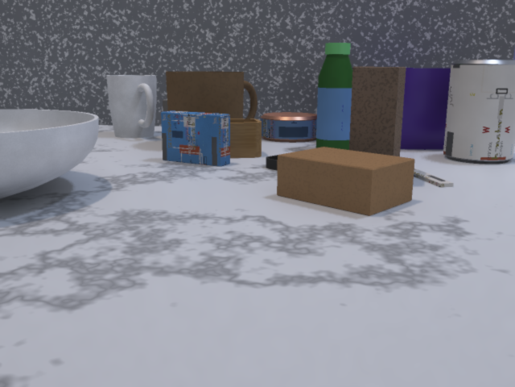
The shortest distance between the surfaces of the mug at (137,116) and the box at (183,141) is 141 millimetres.
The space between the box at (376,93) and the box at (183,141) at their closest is 136 millimetres.
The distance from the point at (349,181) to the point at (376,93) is 112 millimetres.
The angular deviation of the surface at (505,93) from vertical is 0°.
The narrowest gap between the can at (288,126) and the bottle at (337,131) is 49 millimetres.
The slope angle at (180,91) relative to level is 89°.
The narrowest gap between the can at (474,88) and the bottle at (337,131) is 109 millimetres.
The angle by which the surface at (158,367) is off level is 0°.
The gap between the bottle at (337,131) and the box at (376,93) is 121 millimetres.
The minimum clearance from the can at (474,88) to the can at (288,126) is 184 millimetres.
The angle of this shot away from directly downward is 77°.
